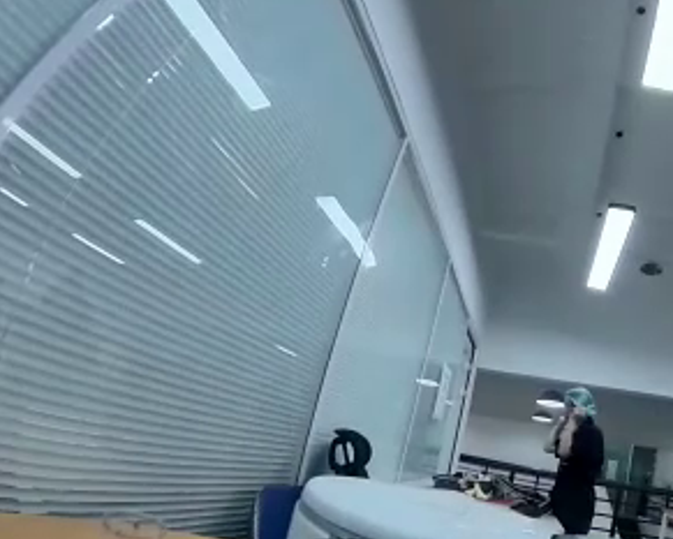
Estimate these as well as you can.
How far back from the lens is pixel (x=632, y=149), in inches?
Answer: 87.2 in
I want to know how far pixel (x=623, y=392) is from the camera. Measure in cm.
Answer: 317.7 cm
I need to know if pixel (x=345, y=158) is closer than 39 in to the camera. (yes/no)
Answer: No
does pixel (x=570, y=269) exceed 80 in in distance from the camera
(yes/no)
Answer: Yes
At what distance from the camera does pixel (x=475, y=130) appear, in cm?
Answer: 281.7 cm
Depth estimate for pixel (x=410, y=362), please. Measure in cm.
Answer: 200.8 cm
